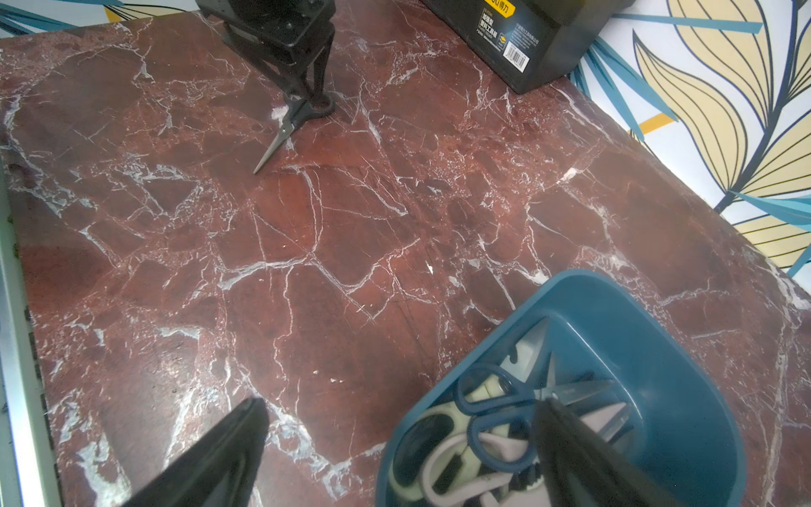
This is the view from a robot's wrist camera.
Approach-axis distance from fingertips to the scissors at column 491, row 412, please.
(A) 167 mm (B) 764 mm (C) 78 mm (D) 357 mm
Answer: C
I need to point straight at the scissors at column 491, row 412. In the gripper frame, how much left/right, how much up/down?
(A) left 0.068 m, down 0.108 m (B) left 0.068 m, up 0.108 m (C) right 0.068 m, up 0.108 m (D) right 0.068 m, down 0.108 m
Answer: D
